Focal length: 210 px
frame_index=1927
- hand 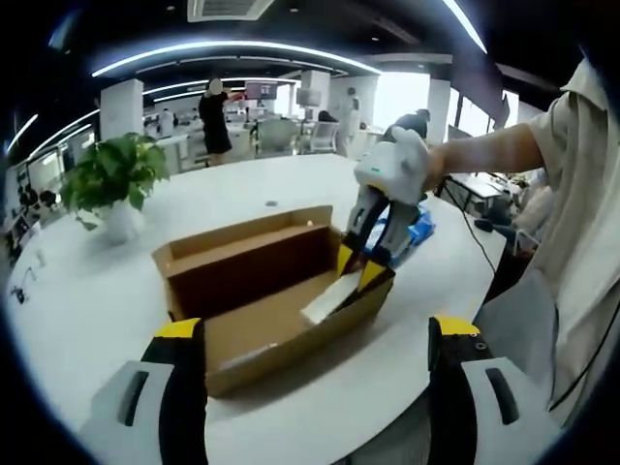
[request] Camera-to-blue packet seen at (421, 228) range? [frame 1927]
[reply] 49.2 centimeters
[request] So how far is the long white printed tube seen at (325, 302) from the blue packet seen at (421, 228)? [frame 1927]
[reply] 37.7 centimeters
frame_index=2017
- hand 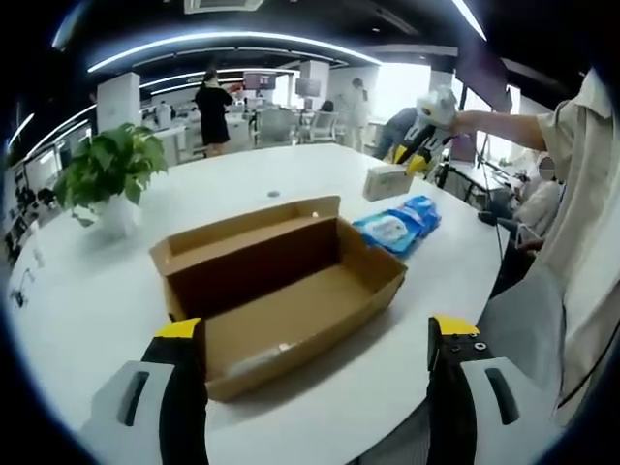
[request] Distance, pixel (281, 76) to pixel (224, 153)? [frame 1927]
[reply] 514.2 centimeters
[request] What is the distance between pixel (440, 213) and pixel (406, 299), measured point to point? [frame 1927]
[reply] 49.7 centimeters
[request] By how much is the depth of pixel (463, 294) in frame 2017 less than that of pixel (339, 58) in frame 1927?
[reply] 334.3 centimeters
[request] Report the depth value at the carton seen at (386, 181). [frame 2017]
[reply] 35.6 centimeters
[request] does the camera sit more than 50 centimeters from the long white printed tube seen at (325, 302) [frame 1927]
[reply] no
